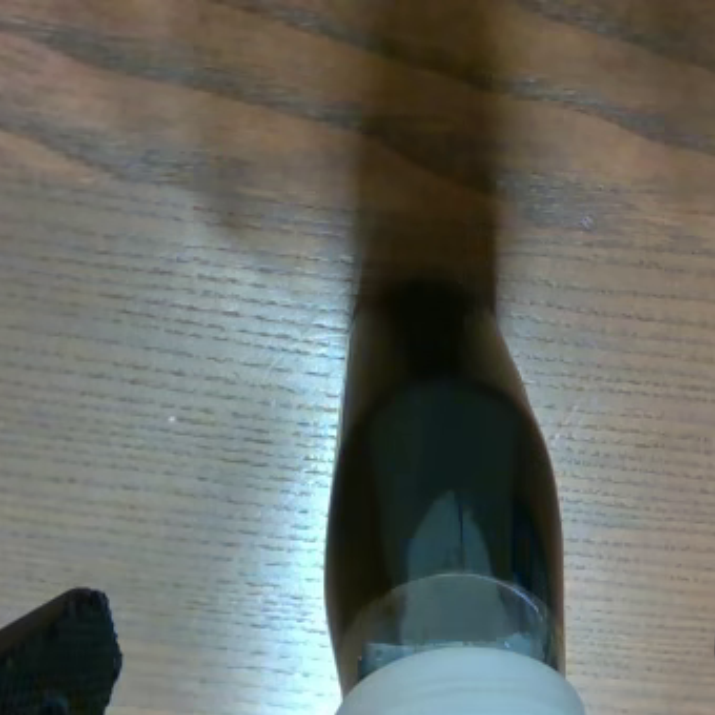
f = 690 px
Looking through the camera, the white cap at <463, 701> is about 63mm away.
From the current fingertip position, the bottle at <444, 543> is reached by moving 6mm to the right, 19mm up and 6mm back.
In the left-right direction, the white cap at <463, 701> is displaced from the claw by 7mm to the right.
